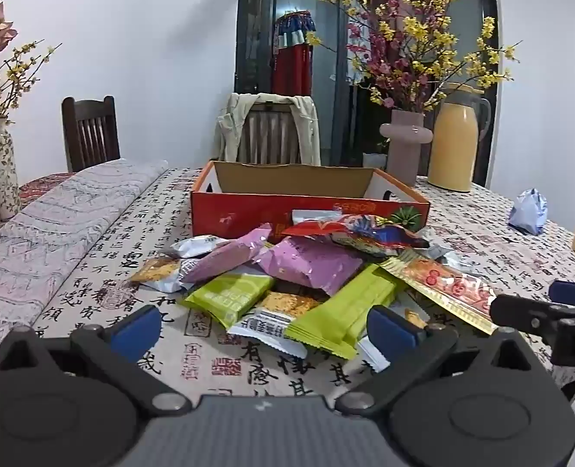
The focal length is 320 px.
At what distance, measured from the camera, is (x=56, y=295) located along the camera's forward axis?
0.272m

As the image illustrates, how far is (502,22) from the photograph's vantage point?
2.027 meters

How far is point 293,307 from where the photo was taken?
260 mm

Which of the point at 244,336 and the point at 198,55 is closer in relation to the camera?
the point at 244,336

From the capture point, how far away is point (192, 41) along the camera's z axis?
5.697 ft

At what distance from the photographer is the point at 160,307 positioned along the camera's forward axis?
0.283 meters

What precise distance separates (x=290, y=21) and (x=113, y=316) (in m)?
1.705

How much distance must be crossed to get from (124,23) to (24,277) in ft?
4.877

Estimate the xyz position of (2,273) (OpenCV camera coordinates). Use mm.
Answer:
(-341, 51, 273)

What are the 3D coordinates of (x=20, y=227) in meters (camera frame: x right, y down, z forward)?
(-0.414, -0.008, 0.377)

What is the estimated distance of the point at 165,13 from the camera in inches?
61.60

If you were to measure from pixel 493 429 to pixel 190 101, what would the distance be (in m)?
2.139

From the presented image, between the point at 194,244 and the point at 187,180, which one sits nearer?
the point at 194,244

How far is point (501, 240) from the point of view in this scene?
0.507 meters

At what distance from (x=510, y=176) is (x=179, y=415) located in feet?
11.098

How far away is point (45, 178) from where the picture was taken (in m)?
0.696

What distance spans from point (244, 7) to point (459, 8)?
1996mm

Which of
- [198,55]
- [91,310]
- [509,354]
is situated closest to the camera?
[509,354]

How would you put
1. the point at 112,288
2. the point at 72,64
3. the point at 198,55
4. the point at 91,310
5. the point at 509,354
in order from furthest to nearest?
the point at 198,55 → the point at 72,64 → the point at 112,288 → the point at 91,310 → the point at 509,354

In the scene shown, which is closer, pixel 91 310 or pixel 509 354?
pixel 509 354

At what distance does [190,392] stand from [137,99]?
1772 mm

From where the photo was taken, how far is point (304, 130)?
156.4cm

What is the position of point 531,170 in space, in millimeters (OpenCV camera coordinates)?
(2437, -605, 2479)
